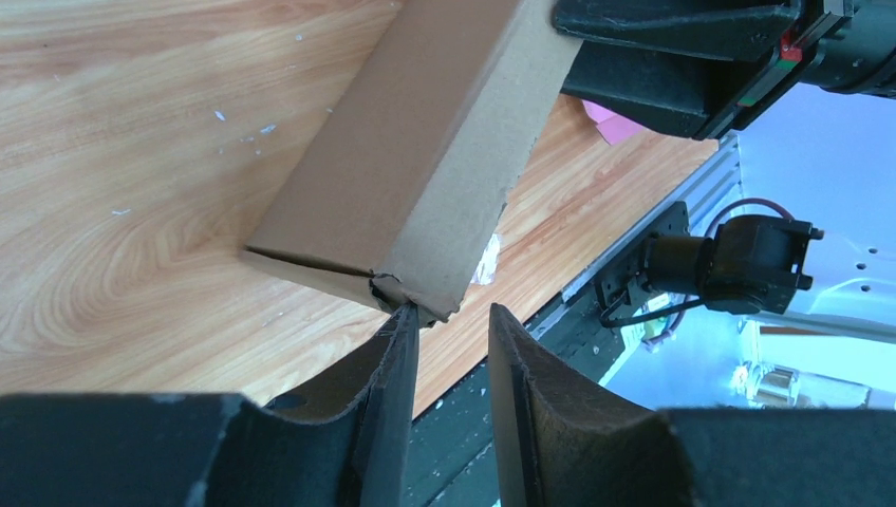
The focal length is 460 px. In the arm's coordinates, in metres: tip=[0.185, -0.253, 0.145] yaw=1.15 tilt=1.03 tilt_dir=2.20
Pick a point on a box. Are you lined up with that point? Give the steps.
Box: at (374, 231)
Where the gripper would land if it went straight down: (445, 309)
Error right in the picture ≈ -0.014 m
Error up in the picture ≈ 0.026 m
Picture right, in the arm's axes = (cos(yaw), sin(yaw)) = (cos(1.15), sin(1.15)) = (0.408, 0.913)
Picture up, in the arm's axes = (-sin(yaw), cos(yaw)) = (-0.913, 0.408)
Move = error right * picture right + error up * picture up = -0.014 * (0.408, 0.913) + 0.026 * (-0.913, 0.408) = (-0.029, -0.002) m
New position = tip + move = (0.185, -0.253) + (-0.029, -0.002) = (0.156, -0.255) m
Length of the move = sqrt((-0.029)^2 + (-0.002)^2) = 0.029 m
Lined up (within 0.02 m)? 0.029 >= 0.02, so no
